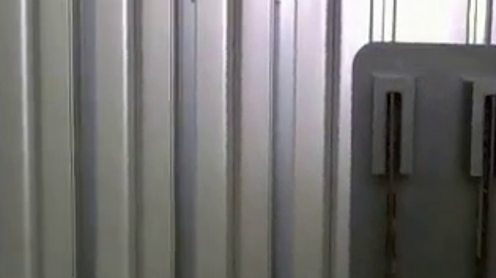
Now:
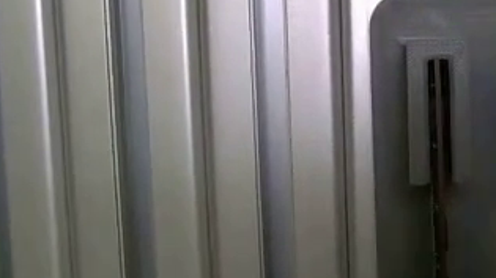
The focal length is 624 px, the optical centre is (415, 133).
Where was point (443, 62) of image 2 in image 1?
[396, 93]
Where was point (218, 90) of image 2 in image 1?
[245, 102]
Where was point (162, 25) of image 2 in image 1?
[209, 55]
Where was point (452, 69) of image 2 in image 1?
[404, 99]
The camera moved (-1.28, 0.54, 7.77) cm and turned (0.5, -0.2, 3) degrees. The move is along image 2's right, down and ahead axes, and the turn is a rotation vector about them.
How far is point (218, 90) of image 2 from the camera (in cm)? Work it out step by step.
In image 1: (245, 102)
Lens distortion: small
With the camera's turn undone = (245, 102) rotated by (-0.5, 0.2, -3) degrees = (246, 116)
Shift in x = 246 - 218 = 28 px
Pixels from centre = 246 - 415 = -169 px
Depth = (focal length × move right - pixels from centre × move ahead) / shift = (624 × (-1.28) - (-169) × 7.77) / 28 = (-798.72 - (-1313.13)) / 28 = 514.41 / 28 = 18.4 cm
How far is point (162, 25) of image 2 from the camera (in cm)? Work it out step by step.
In image 1: (209, 55)
Lens distortion: small
With the camera's turn undone = (209, 55) rotated by (-0.5, 0.2, -3) degrees = (208, 71)
Shift in x = 208 - 162 = 46 px
Pixels from centre = 208 - 415 = -207 px
Depth = (focal length × move right - pixels from centre × move ahead) / shift = (624 × (-1.28) - (-207) × 7.77) / 46 = (-798.72 - (-1608.39)) / 46 = 809.67 / 46 = 17.6 cm
